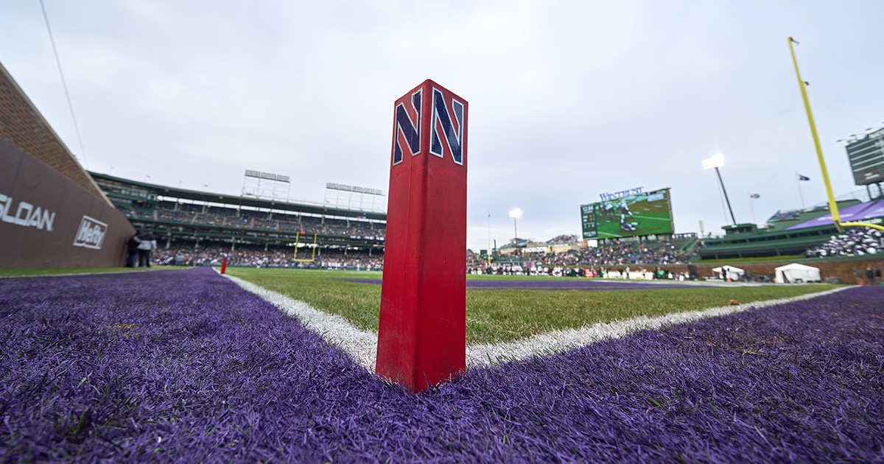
Judging by the image, how wide do you think the red end zone pylon at (x=424, y=241) is?
=> 0.114 metres
How long is the red end zone pylon at (x=424, y=241), measured along its longest visible side?
=> 0.457 metres
For this image, determine the depth of the red end zone pylon at (x=424, y=241).
=> 0.522 metres
